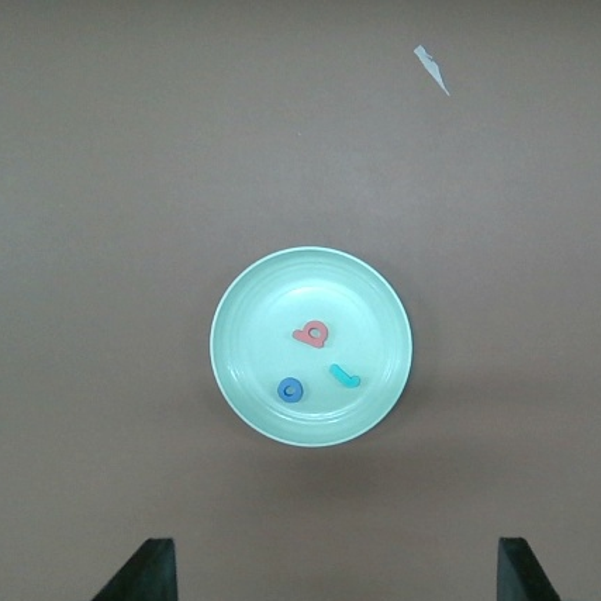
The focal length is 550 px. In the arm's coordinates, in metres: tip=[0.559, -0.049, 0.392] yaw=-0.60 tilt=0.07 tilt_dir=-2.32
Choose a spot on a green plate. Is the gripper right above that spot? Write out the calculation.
Green plate: at (310, 341)
Going straight down, the gripper lands at: (367, 345)
Error right in the picture ≈ -0.056 m
Error up in the picture ≈ 0.006 m
Picture right, in the arm's axes = (cos(yaw), sin(yaw)) = (cos(-0.60), sin(-0.60)) = (0.825, -0.565)
Picture up, in the arm's axes = (-sin(yaw), cos(yaw)) = (0.565, 0.825)
Move = error right × picture right + error up × picture up = -0.056 × (0.825, -0.565) + 0.006 × (0.565, 0.825) = (-0.043, 0.037) m
Goal = tip + move = (0.559, -0.049) + (-0.043, 0.037) = (0.516, -0.012) m
Length of the move = √((-0.043)² + 0.037²) = 0.057 m
Lined up (within 0.02 m)? 0.057 ≥ 0.02, so no
